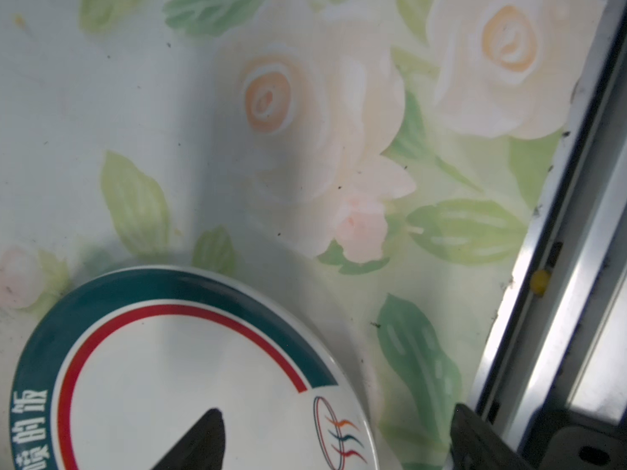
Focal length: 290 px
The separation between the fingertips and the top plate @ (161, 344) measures 9.4 centimeters.
